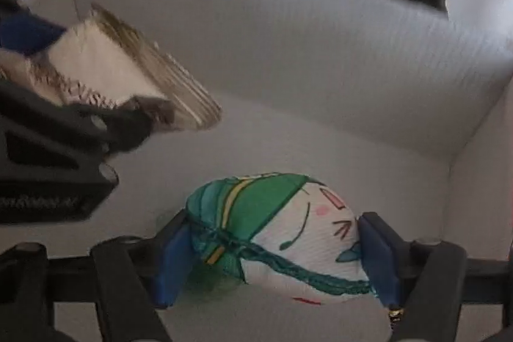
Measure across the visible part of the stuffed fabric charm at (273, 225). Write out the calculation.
Real size ≈ 3.8 cm
Edges: (263, 175), (288, 295)
Size in pixels = √((288 − 263)² + (295 − 175)²) = 123 px
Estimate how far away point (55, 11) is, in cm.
25.8
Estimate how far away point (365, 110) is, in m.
0.28
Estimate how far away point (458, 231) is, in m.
0.23
